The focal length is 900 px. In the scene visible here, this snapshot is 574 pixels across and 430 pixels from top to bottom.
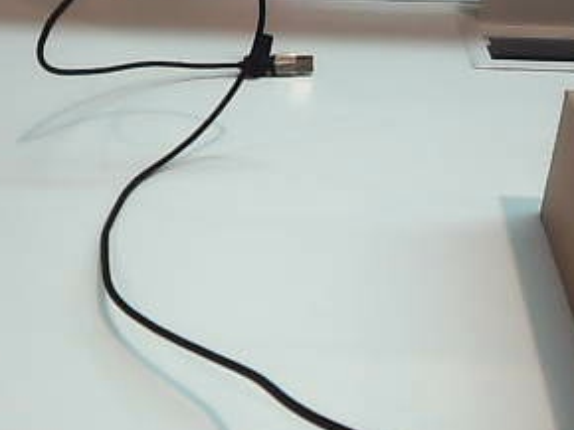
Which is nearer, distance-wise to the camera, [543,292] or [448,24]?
[543,292]

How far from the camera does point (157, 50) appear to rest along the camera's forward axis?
664 millimetres

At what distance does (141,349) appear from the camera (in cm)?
35.5

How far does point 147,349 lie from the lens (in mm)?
356

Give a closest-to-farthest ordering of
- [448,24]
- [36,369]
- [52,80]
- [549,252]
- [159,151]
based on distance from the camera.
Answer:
[36,369], [549,252], [159,151], [52,80], [448,24]

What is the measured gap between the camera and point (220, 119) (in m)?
0.56

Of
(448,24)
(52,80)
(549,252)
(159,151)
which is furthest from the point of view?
(448,24)

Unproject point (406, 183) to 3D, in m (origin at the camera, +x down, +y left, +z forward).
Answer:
(-0.017, -0.064, 0.487)

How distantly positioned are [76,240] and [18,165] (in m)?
0.09

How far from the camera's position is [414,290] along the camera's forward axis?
39.8 centimetres

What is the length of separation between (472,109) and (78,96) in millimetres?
253

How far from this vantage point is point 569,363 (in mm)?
355

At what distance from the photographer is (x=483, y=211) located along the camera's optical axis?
1.517ft

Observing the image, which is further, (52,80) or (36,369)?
(52,80)

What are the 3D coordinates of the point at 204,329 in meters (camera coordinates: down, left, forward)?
(0.047, 0.034, 0.367)

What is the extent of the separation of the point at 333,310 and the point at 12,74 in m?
0.34

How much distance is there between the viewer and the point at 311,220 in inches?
17.72

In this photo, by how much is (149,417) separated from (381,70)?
14.90 inches

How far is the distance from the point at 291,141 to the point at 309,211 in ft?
0.28

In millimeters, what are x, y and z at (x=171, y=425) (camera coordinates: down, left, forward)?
(76, 42, 317)

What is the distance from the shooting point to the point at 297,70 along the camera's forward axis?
2.059 feet

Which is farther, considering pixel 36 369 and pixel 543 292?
pixel 543 292

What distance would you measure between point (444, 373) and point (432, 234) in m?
0.11
